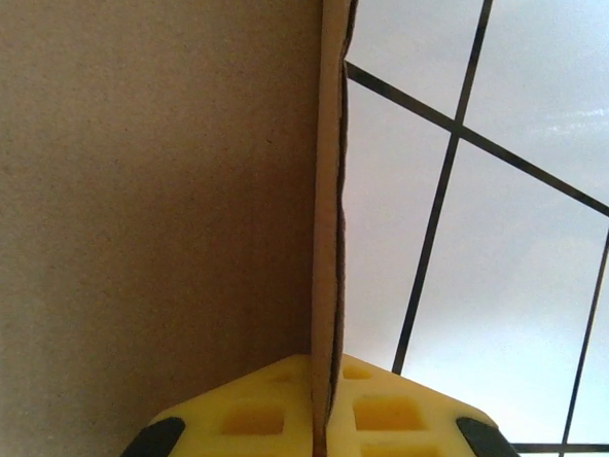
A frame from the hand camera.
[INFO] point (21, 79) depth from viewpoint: 2.9 inches
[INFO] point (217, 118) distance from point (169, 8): 1.0 inches
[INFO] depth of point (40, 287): 3.1 inches
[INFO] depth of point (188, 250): 3.6 inches
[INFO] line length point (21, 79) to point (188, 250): 1.8 inches
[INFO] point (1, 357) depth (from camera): 3.0 inches
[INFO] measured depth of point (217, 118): 3.6 inches
